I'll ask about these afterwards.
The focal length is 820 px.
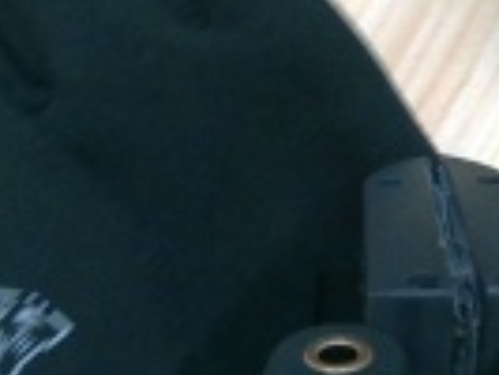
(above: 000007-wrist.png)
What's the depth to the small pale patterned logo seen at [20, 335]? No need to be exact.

14 centimeters

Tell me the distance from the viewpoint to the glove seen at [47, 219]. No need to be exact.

16 centimeters

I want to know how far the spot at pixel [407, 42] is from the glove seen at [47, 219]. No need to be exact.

10 centimeters

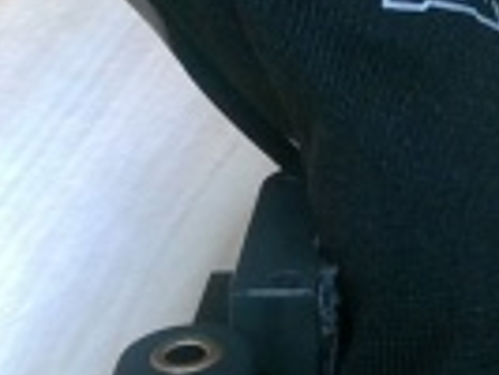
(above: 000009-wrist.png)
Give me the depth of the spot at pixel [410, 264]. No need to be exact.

8 centimeters

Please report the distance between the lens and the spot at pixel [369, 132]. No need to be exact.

9 centimeters

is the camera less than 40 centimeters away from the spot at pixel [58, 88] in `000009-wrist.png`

yep

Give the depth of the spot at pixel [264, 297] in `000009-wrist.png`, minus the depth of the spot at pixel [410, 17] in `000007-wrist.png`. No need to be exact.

-13 centimeters

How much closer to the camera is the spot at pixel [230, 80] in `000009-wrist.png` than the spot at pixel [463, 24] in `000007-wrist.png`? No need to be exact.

11 centimeters

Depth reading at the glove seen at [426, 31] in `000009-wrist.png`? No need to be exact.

9 centimeters

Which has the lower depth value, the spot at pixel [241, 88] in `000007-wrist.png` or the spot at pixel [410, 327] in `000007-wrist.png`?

the spot at pixel [410, 327] in `000007-wrist.png`

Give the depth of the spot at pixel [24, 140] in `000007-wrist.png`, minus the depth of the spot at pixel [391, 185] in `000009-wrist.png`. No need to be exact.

9 centimeters

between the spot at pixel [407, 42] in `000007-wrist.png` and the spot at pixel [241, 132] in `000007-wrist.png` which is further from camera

the spot at pixel [407, 42] in `000007-wrist.png`

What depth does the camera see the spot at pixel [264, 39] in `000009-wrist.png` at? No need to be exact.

9 centimeters

